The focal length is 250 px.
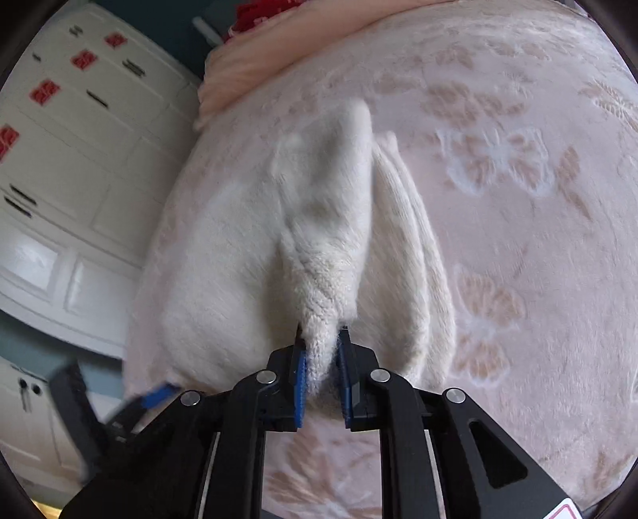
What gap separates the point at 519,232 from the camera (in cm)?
14.8

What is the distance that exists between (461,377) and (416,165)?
0.202 metres

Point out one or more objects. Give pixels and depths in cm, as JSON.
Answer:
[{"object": "sweater", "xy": [323, 255], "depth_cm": 13.6}]

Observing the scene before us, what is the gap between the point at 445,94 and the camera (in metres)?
0.232

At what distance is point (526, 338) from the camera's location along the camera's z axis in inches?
4.81

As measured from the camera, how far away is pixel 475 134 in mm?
196

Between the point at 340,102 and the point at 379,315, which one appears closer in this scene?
the point at 379,315

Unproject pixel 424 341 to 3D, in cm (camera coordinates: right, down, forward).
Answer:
(6.0, 4.1, 12.9)

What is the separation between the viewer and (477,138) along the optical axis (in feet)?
0.634

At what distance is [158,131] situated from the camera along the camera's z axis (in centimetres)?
115.8

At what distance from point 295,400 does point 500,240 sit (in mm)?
185

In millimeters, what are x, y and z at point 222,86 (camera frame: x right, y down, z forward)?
(-377, -708, 696)

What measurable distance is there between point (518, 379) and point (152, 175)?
5.461ft

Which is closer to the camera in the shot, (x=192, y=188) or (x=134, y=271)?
(x=192, y=188)

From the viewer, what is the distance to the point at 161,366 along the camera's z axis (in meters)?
0.319

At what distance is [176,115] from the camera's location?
49.91 inches

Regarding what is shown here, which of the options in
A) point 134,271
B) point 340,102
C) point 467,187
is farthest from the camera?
point 134,271

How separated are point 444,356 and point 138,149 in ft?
5.496
